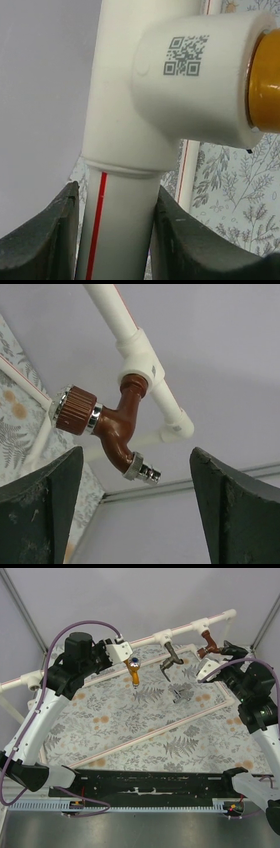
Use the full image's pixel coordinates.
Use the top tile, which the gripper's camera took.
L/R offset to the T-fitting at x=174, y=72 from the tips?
0.017 meters right
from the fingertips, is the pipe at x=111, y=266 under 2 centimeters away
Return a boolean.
false
